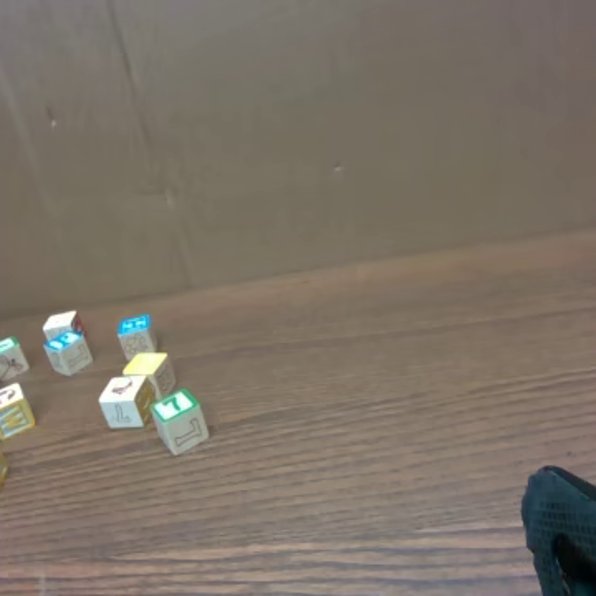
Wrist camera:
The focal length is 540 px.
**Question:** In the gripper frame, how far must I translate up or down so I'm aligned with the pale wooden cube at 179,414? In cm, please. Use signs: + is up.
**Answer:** -16.4

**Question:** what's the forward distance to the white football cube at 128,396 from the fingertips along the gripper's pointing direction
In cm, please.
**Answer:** 27.3

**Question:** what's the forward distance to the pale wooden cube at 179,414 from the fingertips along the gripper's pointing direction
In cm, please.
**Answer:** 24.0

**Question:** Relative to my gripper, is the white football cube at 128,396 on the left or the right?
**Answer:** left

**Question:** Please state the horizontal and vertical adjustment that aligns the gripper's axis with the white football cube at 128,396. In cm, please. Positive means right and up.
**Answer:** (-11.0, -17.2)

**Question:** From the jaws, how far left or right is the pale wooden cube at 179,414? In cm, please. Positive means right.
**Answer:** -6.5

